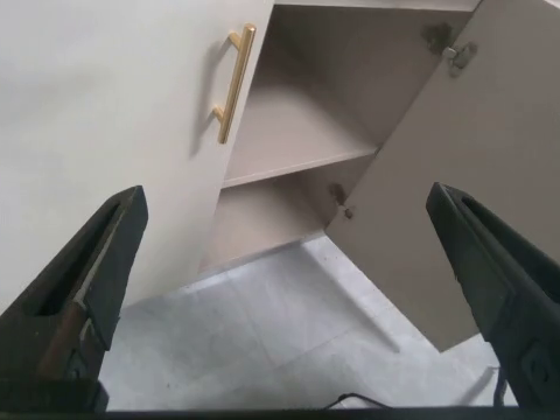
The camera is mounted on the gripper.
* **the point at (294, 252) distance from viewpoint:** 110.0 cm
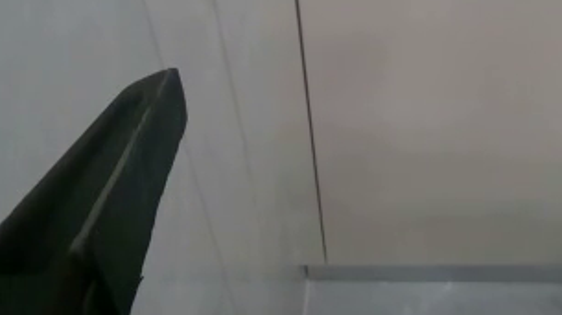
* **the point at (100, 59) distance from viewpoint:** 25.4 cm
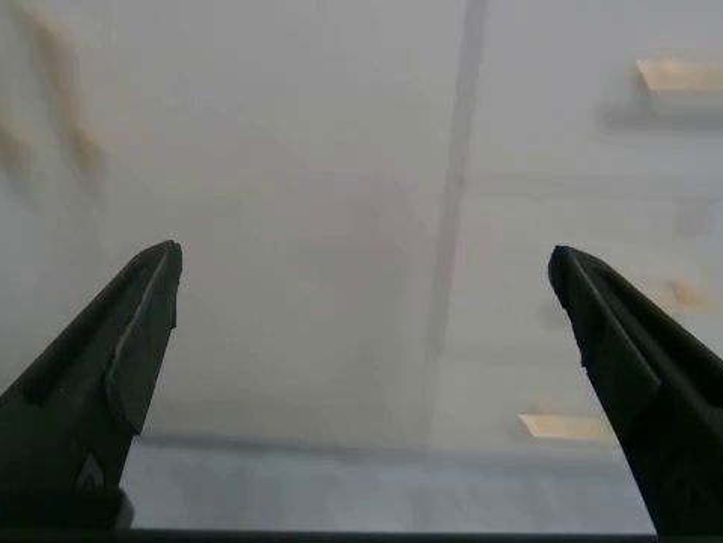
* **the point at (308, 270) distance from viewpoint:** 51.7 cm
